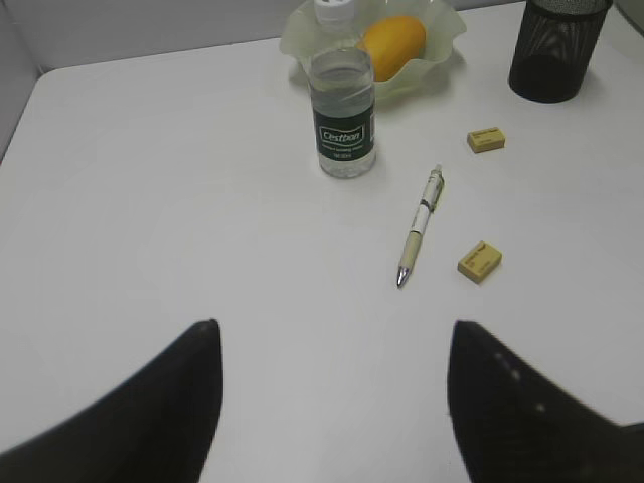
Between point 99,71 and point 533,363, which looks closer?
point 533,363

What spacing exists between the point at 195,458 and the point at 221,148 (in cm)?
45.7

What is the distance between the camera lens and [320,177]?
491 millimetres

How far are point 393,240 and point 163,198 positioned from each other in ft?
0.747

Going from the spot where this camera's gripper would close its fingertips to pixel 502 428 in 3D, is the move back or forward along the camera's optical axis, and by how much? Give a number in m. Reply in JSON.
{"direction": "back", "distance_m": 0.033}

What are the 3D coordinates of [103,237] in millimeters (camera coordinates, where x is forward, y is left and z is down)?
(453, 202, 12)

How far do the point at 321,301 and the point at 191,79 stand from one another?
0.376 meters

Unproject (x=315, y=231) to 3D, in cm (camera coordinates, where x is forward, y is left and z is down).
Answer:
(44.3, 0.8, 0.6)

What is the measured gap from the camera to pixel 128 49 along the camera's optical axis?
0.654 metres

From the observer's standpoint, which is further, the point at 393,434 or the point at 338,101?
the point at 338,101

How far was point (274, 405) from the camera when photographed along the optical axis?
0.338 m

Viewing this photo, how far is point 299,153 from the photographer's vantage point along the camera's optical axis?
519 millimetres

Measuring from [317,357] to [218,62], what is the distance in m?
0.446

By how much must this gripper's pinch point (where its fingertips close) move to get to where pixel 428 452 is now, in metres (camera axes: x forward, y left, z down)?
(0.191, -0.062, 0.110)

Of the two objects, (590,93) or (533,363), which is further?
(590,93)

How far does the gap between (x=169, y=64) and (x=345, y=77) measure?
1.120ft

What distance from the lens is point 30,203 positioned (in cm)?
49.0

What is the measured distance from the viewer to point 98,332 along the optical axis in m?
0.386

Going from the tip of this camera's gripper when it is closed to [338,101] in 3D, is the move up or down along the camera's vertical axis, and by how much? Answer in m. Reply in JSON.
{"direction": "up", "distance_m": 0.138}

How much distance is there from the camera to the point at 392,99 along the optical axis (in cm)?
57.0

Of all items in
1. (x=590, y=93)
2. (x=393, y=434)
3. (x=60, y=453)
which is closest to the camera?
(x=60, y=453)

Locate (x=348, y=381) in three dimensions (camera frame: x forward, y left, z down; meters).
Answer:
(0.346, -0.017, 0.110)

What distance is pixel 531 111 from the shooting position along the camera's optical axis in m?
0.540

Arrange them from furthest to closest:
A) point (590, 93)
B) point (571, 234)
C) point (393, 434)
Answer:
1. point (590, 93)
2. point (571, 234)
3. point (393, 434)

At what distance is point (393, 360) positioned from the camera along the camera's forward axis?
354 millimetres

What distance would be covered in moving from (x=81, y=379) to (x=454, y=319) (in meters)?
0.277

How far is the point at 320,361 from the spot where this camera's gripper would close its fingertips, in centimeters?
24.6
